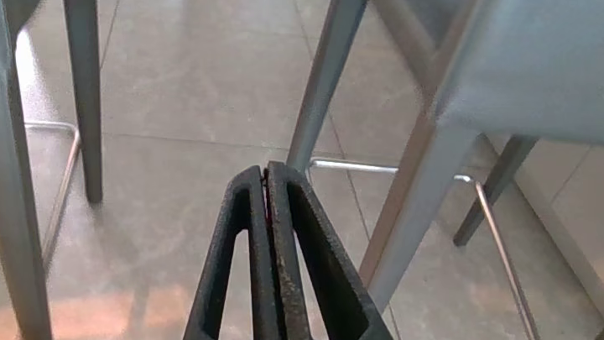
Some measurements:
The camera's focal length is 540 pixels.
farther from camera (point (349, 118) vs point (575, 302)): Point (349, 118)
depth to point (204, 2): 189.6 cm
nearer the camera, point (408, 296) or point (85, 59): Point (85, 59)
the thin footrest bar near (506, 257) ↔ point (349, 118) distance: 64.5 cm
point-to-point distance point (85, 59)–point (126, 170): 38.0 cm
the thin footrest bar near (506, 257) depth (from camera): 98.2 cm
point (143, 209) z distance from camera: 107.3 cm
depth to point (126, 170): 115.1 cm
